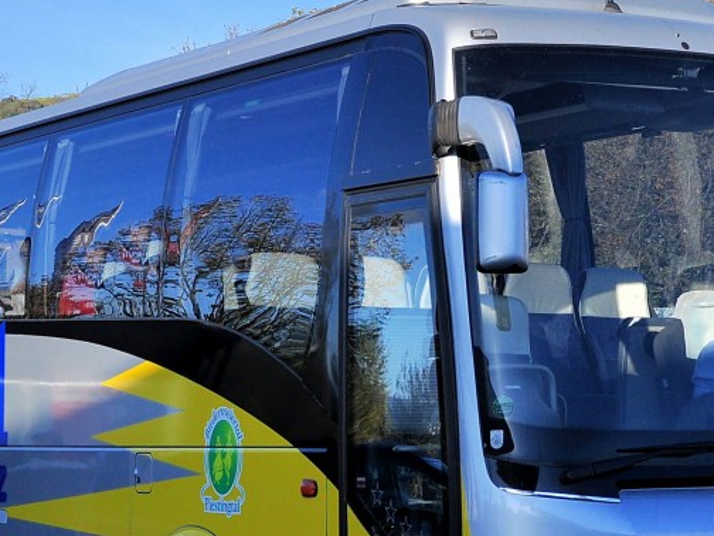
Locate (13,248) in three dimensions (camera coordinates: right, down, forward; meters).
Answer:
(-1.95, -0.11, 11.54)

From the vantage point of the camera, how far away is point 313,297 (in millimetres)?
8515

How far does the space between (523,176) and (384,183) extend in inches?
46.7

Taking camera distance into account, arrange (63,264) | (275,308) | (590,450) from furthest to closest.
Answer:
(63,264)
(275,308)
(590,450)

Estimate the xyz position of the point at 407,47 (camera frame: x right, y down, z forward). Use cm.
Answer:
(20, -89, 818)

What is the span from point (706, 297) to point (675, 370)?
0.44 meters

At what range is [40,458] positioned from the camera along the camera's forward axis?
10950 mm

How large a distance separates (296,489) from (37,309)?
314 cm

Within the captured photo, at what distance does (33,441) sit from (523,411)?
4415mm

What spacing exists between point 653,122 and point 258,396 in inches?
82.0

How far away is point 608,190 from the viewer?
800 cm

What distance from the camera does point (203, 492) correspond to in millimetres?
9241

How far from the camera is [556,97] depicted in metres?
8.04

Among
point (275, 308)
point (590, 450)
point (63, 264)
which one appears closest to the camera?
point (590, 450)

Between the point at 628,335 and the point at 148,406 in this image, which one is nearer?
the point at 628,335

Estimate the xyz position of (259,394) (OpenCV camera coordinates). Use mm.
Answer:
(-421, 551, 8808)

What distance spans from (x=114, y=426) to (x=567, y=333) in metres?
3.34

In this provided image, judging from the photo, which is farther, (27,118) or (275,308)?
(27,118)

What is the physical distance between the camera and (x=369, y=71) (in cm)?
845

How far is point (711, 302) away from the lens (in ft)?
25.7

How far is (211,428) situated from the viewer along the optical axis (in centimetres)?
921

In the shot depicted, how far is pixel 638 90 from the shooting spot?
823 cm

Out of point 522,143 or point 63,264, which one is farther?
point 63,264
